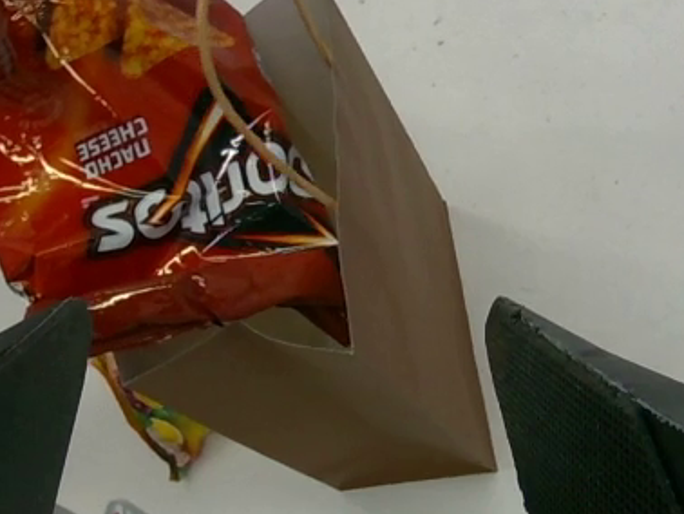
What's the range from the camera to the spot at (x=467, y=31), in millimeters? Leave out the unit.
645
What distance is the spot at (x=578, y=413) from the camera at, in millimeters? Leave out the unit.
105
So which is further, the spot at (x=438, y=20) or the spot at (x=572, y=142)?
spot at (x=438, y=20)
